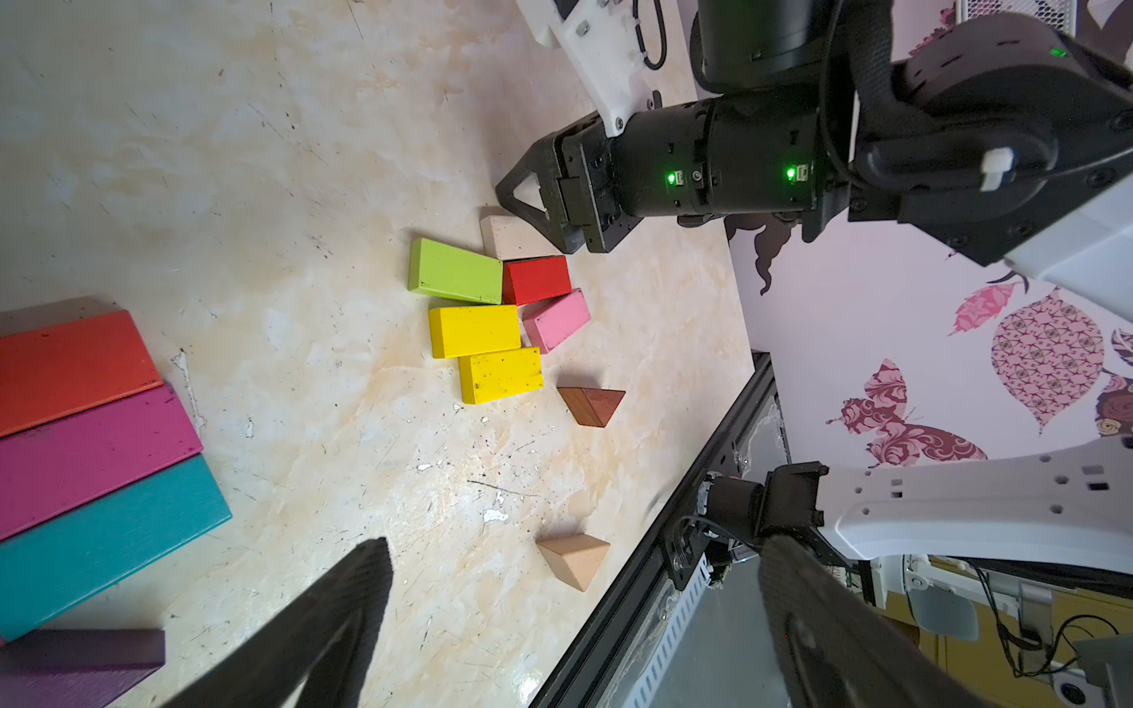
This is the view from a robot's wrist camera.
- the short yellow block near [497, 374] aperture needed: 29 millimetres.
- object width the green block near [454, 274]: 30 millimetres.
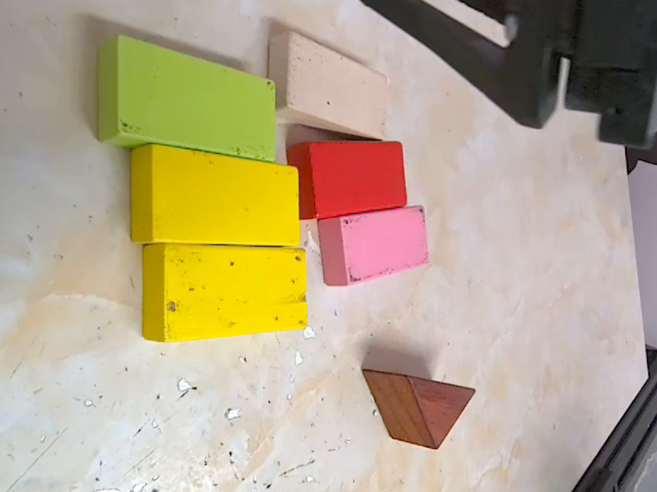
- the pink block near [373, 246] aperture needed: 28 millimetres.
